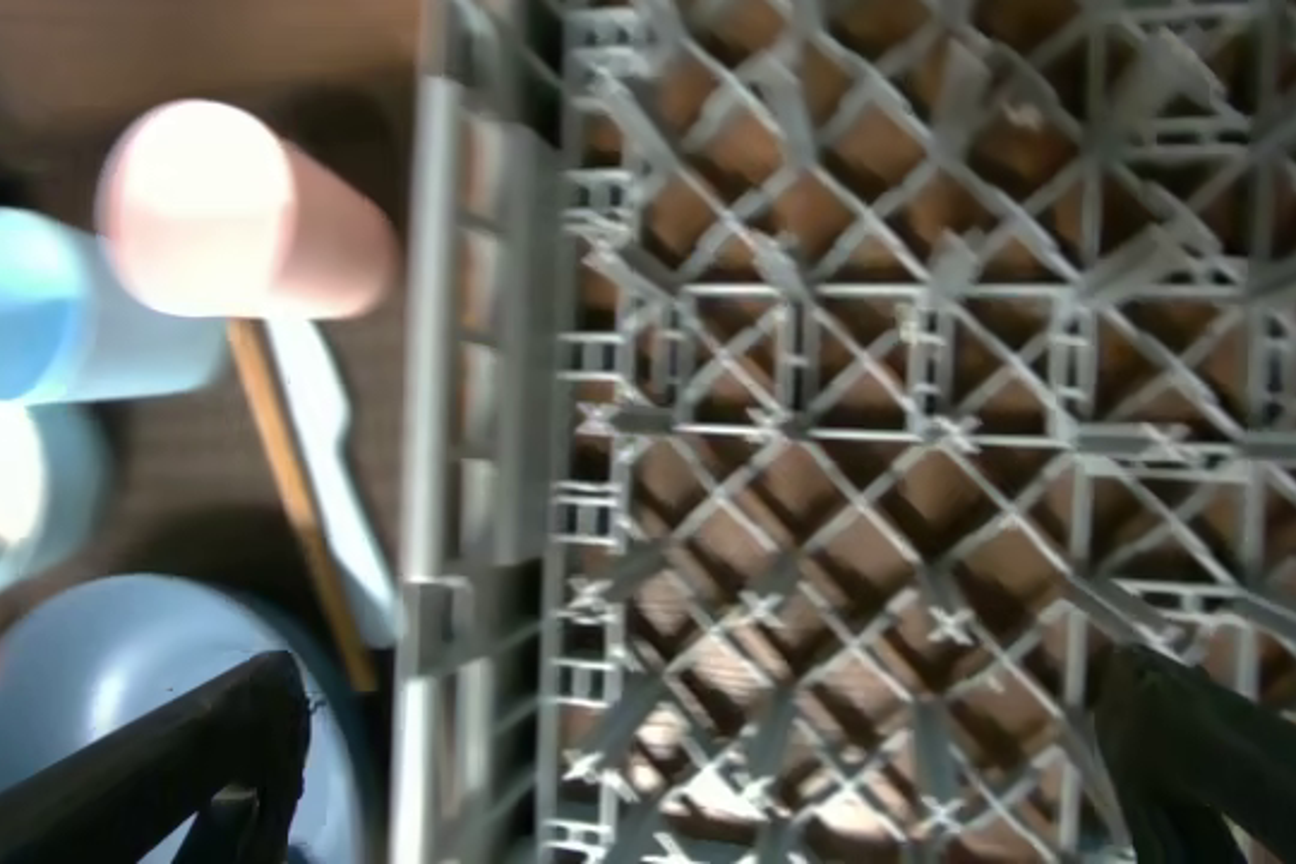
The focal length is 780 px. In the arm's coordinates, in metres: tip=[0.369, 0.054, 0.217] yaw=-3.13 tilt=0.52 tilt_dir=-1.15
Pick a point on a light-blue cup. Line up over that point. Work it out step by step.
Light-blue cup: pixel (46, 272)
Where the gripper would land: (826, 542)
Gap right in the image ≈ -0.314 m
Gap up in the image ≈ 0.108 m
Image right, in the arm's axes = (cos(yaw), sin(yaw)) = (cos(-3.13), sin(-3.13)) = (-1.000, -0.012)
Image up, in the arm's axes = (-sin(yaw), cos(yaw)) = (0.012, -1.000)
Move = gap right * image right + gap up * image up = -0.314 * (-1.000, -0.012) + 0.108 * (0.012, -1.000) = (0.315, -0.104) m
Goal = tip + move = (0.369, 0.054) + (0.315, -0.104) = (0.684, -0.050) m
Distance to move = sqrt(0.315^2 + (-0.104)^2) = 0.332 m
Lined up to begin with (within 0.02 m)? 0.332 >= 0.02, so no
